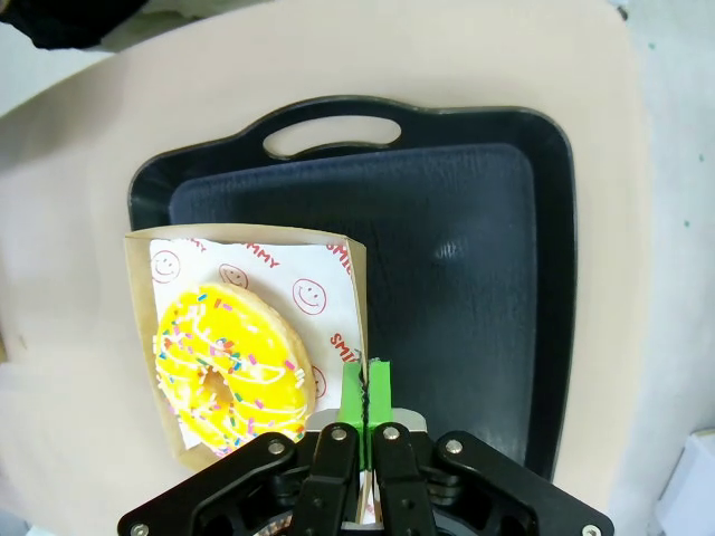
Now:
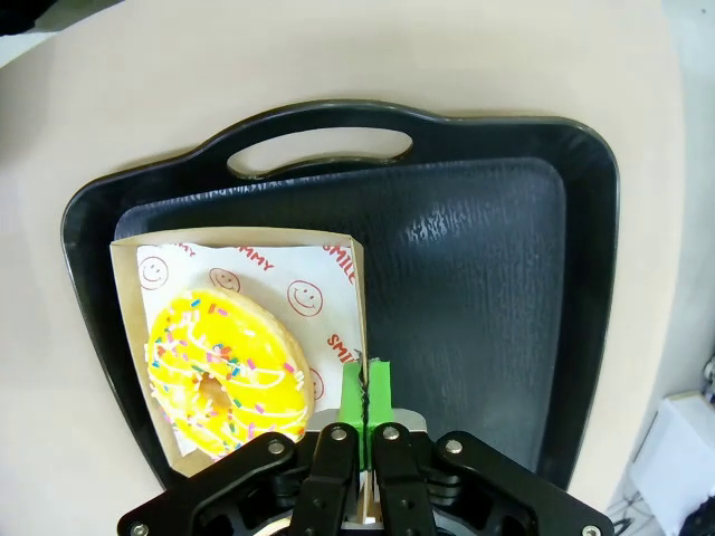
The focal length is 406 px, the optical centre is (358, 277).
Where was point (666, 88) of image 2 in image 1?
[626, 86]
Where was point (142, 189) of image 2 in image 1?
[196, 164]
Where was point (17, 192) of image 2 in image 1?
[89, 168]
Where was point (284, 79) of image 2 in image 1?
[308, 87]
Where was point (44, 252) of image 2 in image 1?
[107, 218]
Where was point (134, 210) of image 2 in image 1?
[188, 183]
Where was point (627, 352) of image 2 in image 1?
[609, 326]
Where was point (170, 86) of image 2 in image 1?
[222, 90]
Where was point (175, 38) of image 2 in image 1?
[228, 54]
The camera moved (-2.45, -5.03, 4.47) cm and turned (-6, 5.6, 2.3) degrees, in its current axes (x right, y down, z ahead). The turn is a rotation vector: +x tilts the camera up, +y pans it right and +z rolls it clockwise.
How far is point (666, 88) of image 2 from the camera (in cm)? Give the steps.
Same point in image 1: (626, 86)
Lens distortion: too large to triangulate
Depth by eye ≈ 17.4 cm
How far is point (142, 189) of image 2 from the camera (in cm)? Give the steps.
Same point in image 1: (196, 164)
Lens distortion: too large to triangulate
Depth by eye ≈ 18.0 cm
